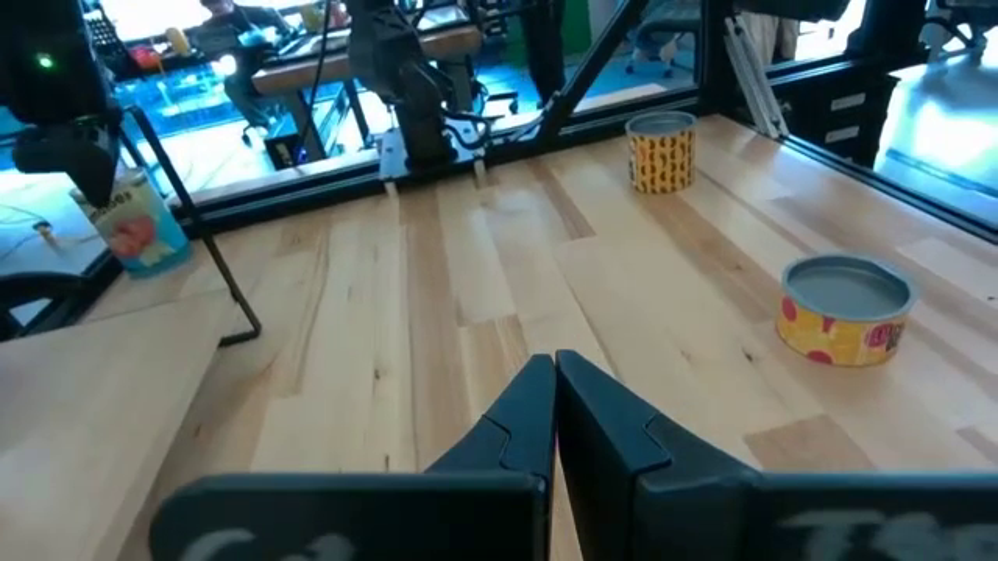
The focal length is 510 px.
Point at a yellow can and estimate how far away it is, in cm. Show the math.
Position in the image: (660, 131)
Edges: (660, 112), (660, 192)
Span in pixels = 192 - 112 = 80 px
True span ≈ 7.9 cm
Depth = focal length * true span / span in pixels = 510 * 7.9 / 80 = 50.4 cm
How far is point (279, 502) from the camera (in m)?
0.036
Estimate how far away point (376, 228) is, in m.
0.523
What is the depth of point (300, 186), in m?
0.624
